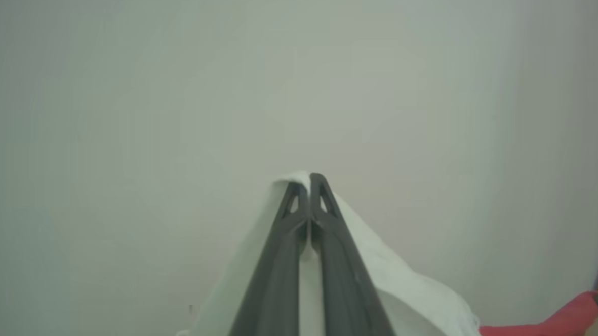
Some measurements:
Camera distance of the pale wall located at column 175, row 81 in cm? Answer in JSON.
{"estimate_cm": 25.4}

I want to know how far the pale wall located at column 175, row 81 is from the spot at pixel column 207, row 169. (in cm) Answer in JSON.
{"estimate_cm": 10.0}

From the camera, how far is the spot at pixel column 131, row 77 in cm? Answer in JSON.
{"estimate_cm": 23.9}

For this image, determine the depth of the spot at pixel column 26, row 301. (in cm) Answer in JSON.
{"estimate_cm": 22.7}

